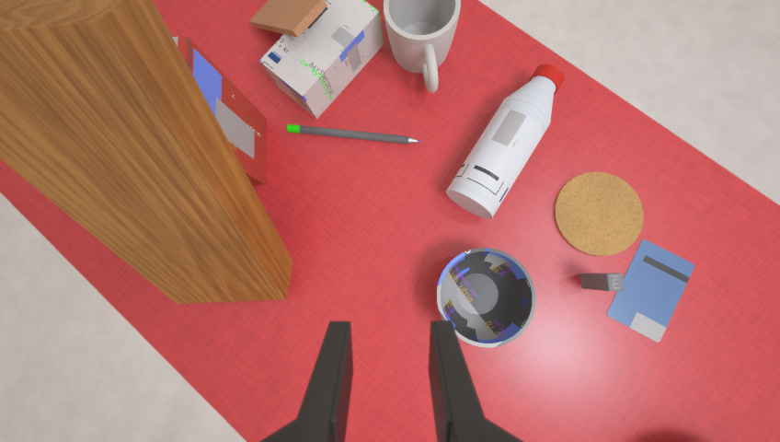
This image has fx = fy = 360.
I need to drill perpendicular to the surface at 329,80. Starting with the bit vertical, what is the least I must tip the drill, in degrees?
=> Approx. 90 deg
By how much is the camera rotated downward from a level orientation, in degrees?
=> Approx. 81 deg
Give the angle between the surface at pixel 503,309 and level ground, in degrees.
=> Approx. 45 deg
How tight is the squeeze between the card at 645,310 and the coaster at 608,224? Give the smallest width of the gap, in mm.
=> Approx. 7 mm
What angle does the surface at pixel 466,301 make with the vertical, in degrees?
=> Approx. 90 deg
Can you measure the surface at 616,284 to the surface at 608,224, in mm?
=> Approx. 79 mm
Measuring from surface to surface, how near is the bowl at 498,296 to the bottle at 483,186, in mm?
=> Approx. 31 mm
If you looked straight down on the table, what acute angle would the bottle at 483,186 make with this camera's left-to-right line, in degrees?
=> Approx. 57 deg
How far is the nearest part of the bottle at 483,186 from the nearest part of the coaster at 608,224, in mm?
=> Approx. 50 mm
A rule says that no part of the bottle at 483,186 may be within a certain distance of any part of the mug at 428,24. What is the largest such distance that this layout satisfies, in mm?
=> Approx. 63 mm
